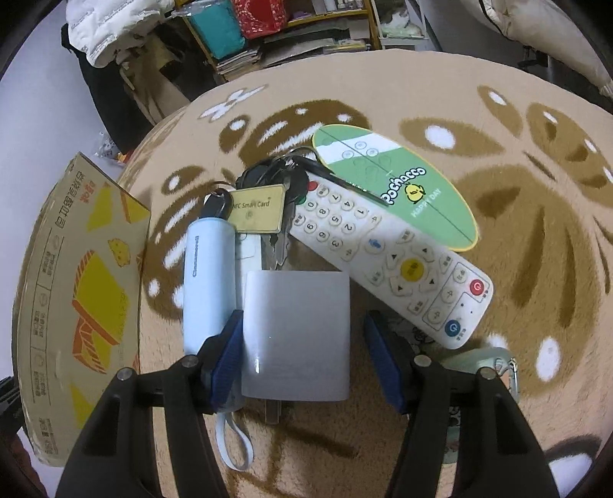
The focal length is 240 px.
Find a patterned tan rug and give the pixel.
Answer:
(517, 230)

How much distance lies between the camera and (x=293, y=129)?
194 mm

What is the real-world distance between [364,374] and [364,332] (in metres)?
0.024

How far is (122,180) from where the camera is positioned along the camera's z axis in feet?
1.101

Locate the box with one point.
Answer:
(76, 291)

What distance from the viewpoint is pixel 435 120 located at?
15.8cm

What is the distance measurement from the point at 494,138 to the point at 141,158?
0.515 meters

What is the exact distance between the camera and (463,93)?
16.7 centimetres

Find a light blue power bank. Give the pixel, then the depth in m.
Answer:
(208, 283), 0.113 m

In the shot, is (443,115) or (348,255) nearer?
(348,255)

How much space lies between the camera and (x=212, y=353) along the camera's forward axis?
0.260 ft

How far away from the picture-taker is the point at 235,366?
8.8 cm

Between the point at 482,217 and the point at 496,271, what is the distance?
0.118ft

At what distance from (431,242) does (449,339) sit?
48 mm

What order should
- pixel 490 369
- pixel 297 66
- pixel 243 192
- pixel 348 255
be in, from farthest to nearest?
pixel 297 66
pixel 243 192
pixel 348 255
pixel 490 369

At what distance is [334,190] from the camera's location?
138mm

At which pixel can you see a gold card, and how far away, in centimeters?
(258,208), 14.1 centimeters

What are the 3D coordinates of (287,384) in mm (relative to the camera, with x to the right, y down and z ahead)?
(-8, 55, 90)

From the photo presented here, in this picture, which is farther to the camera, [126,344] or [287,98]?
[287,98]

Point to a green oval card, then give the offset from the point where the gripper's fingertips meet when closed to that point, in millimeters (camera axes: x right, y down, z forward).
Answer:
(394, 187), offset (53, -77, 5)

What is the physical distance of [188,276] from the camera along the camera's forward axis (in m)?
0.115

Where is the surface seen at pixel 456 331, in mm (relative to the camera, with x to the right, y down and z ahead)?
(68, 36, 88)

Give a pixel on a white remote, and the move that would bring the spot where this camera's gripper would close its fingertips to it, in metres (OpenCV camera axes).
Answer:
[391, 260], offset (0.040, -0.033, -0.019)
